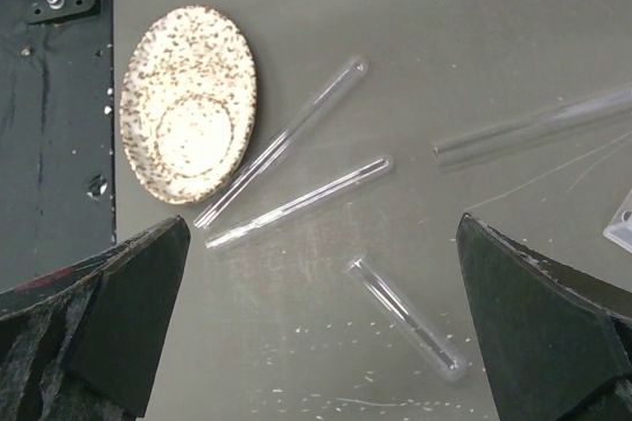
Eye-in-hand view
Would the round speckled disc be right of centre in a horizontally flipped copy of this image?
Options: yes | no

yes

In the camera image, if the gripper moves a little to the right, is it moving toward or away from the test tube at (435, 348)?
Options: away from | toward

toward

If the photo were rotated 90 degrees counterclockwise, would the round speckled disc appear below or above the test tube?
Options: below | above

below

